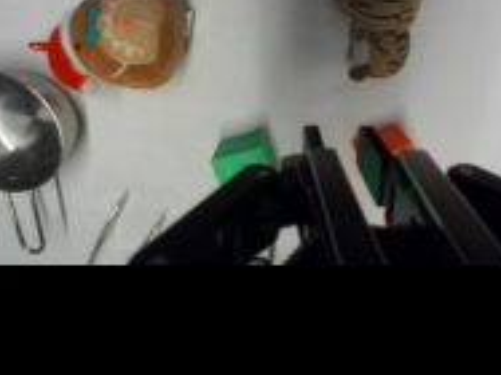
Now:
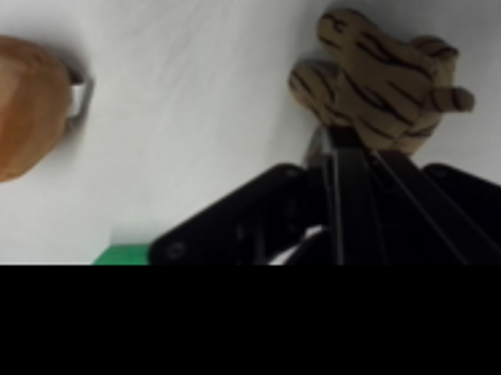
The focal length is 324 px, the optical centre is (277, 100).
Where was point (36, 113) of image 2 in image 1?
[176, 29]
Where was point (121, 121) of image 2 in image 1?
[219, 39]
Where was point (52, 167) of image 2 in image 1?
[168, 85]
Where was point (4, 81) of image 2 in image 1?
[156, 6]
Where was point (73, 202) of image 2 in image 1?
[188, 110]
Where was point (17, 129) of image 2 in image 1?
[169, 40]
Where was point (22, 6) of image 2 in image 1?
out of view
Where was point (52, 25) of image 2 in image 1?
out of view
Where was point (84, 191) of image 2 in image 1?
[195, 100]
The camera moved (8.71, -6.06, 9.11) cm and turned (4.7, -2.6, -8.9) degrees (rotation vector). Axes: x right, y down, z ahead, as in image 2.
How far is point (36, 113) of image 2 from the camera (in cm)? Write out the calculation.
Match in image 1: (176, 29)
Lens distortion: small
Corrected for the turn = (176, 29) rotated by (-4.7, 2.6, 8.9) degrees = (203, 44)
Parallax in x = 203 - 36 = 167 px
Pixels from centre = 203 - 277 = -74 px
Depth = (focal length · move right - pixels from centre · move ahead) / parallax = (324 · 8.71 - (-74) · 9.11) / 167 = (2822.04 - (-674.14)) / 167 = 3496.18 / 167 = 20.9 cm
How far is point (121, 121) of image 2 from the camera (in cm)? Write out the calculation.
Match in image 1: (219, 39)
Lens distortion: small
Corrected for the turn = (219, 39) rotated by (-4.7, 2.6, 8.9) degrees = (243, 59)
Parallax in x = 243 - 121 = 122 px
Pixels from centre = 243 - 277 = -34 px
Depth = (focal length · move right - pixels from centre · move ahead) / parallax = (324 · 8.71 - (-34) · 9.11) / 122 = (2822.04 - (-309.74)) / 122 = 3131.78 / 122 = 25.7 cm
